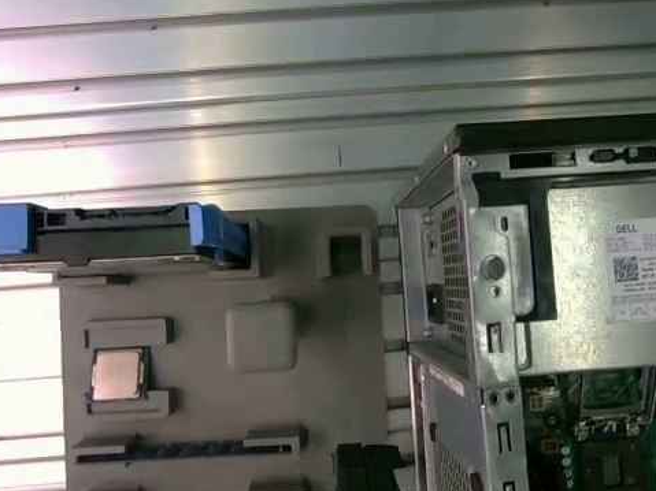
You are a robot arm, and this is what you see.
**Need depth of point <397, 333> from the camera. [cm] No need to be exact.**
Point <397, 333> sits about 38 centimeters away.

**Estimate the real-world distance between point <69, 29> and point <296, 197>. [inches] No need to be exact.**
Approximately 8 inches.

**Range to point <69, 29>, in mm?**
Its depth is about 388 millimeters.

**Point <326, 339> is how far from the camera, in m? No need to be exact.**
About 0.37 meters from the camera.

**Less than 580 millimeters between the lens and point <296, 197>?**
Yes.

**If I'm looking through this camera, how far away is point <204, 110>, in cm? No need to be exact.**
Around 39 centimeters.

